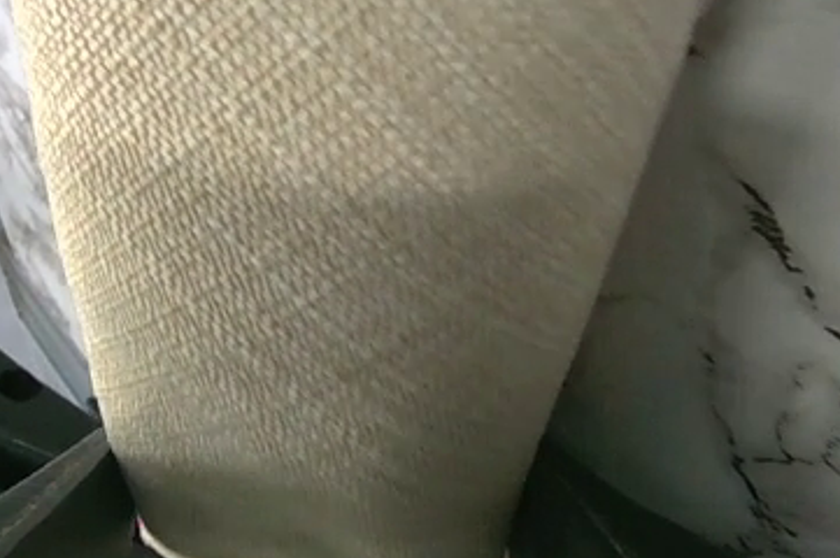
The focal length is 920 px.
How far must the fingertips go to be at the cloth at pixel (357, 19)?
86 mm.
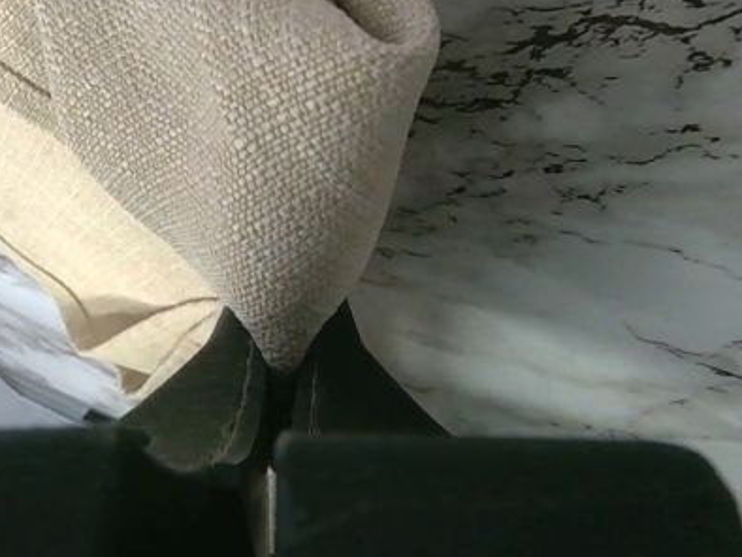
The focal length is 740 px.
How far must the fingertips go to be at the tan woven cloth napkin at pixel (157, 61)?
65 mm.
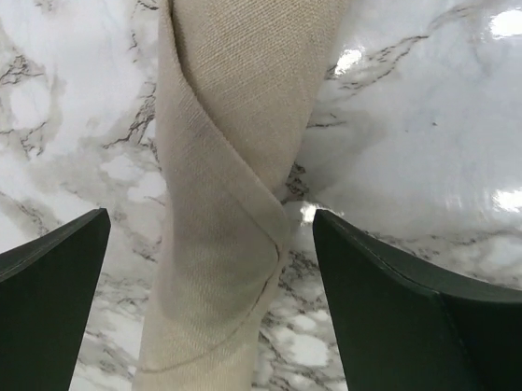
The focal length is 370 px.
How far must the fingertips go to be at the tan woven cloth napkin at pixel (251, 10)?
80 mm.
